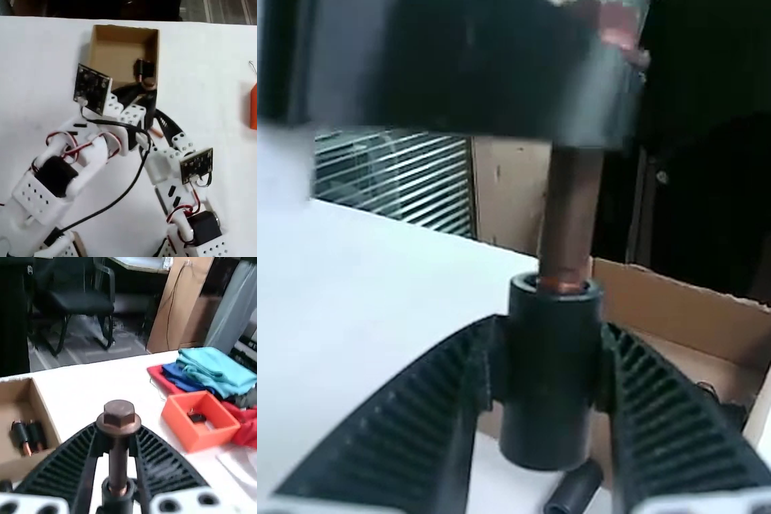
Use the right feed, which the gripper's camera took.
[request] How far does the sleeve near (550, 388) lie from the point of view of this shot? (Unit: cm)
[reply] 13.1 centimeters
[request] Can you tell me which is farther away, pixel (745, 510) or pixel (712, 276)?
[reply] pixel (712, 276)
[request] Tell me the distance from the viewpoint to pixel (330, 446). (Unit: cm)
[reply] 9.5 centimeters
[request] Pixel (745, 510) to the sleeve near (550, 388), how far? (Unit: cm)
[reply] 5.8 centimeters
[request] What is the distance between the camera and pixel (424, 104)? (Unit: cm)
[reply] 6.6 centimeters
